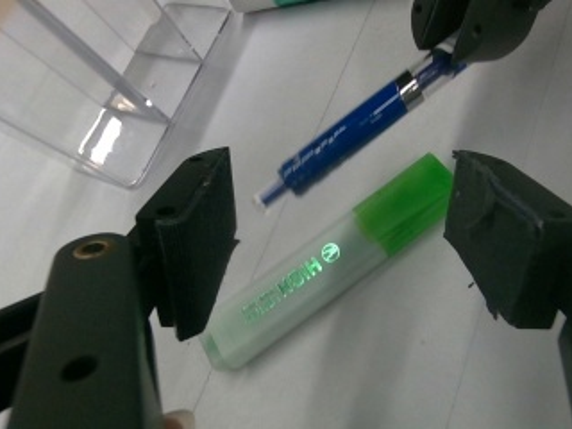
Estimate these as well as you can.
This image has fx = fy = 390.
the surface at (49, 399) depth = 4.9 cm
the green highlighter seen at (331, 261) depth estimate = 15.0 cm
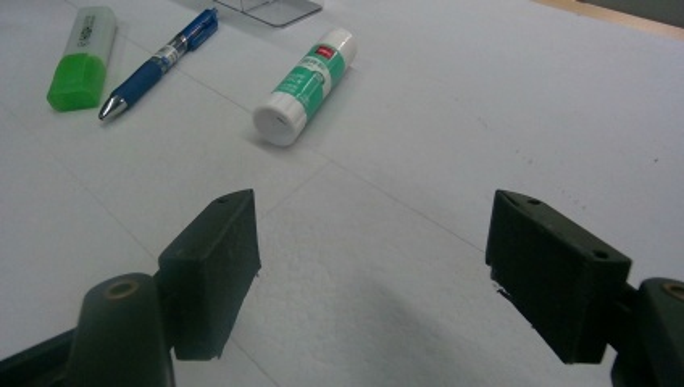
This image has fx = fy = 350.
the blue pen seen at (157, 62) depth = 22.6 cm
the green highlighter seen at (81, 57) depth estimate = 21.7 cm
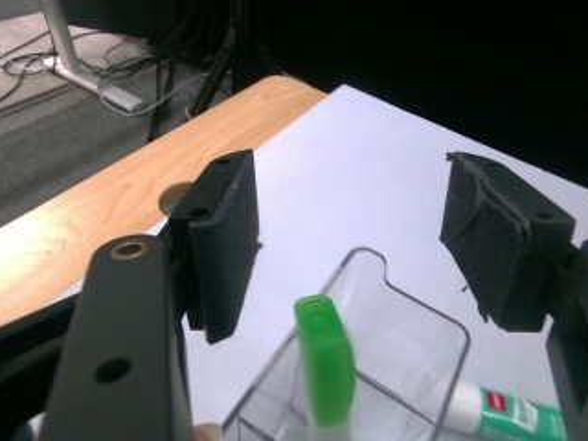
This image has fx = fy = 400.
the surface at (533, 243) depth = 7.6 cm
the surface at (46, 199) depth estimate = 117.1 cm
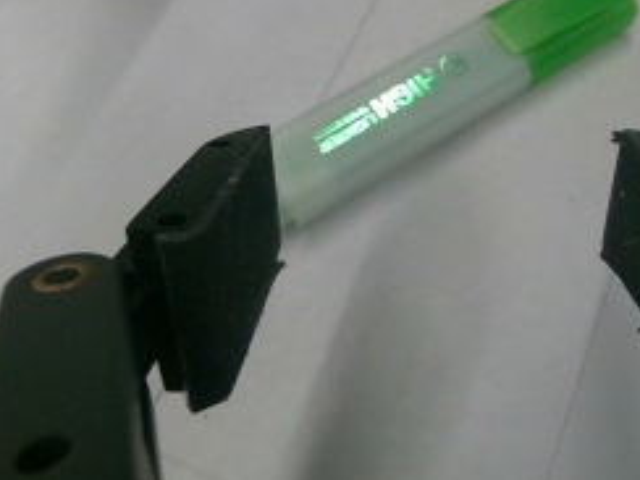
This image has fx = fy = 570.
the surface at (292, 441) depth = 13.9 cm
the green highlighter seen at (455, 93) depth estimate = 14.5 cm
